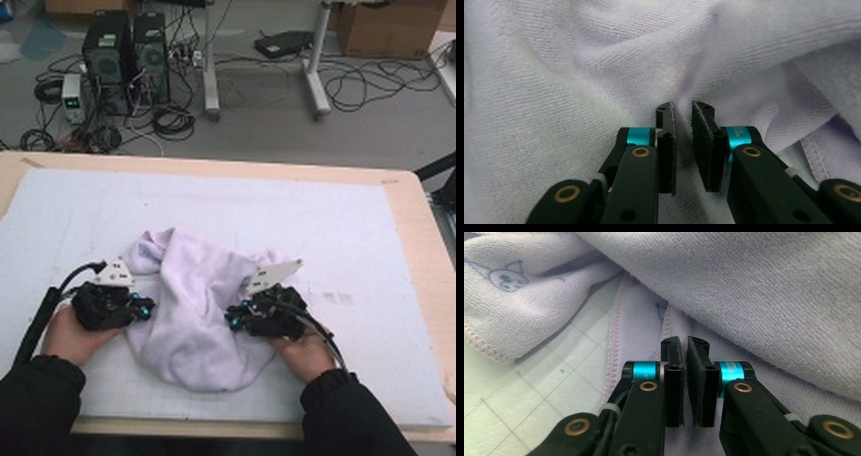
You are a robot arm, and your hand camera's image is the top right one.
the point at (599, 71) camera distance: 122 mm
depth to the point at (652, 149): 70 mm
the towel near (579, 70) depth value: 122 mm
